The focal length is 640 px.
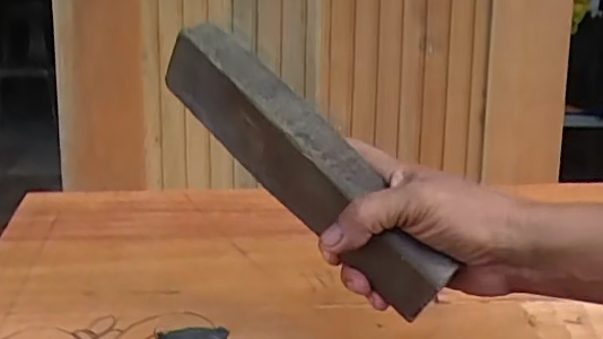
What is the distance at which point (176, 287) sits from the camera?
1.766 ft

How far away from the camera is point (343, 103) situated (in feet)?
3.906

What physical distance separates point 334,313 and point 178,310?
0.126 m

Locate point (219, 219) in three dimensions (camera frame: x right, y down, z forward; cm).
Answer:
(-8.0, 4.9, 62.1)

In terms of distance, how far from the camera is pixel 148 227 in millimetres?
611

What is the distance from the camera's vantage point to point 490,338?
495 mm

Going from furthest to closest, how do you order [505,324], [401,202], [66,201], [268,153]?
[66,201]
[505,324]
[268,153]
[401,202]

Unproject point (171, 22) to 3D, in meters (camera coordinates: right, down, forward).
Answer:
(-0.215, -0.243, 1.047)

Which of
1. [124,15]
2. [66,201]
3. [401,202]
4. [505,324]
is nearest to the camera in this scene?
[401,202]

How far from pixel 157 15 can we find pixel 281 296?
66.5cm

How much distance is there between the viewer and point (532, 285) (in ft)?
1.302

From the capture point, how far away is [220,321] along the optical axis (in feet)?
1.663

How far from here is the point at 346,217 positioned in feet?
1.292

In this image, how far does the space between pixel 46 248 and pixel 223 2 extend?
61.6cm

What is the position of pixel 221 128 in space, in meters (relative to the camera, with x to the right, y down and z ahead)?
(-0.058, -0.030, 0.466)

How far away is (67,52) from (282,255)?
65.3 centimetres

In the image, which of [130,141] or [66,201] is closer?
[66,201]

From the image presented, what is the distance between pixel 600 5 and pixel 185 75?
202.6 centimetres

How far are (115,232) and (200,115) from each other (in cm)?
18.7

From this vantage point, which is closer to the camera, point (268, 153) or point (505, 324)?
point (268, 153)

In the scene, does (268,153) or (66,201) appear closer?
(268,153)

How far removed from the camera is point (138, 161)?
3.647 feet

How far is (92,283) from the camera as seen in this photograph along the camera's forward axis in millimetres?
540
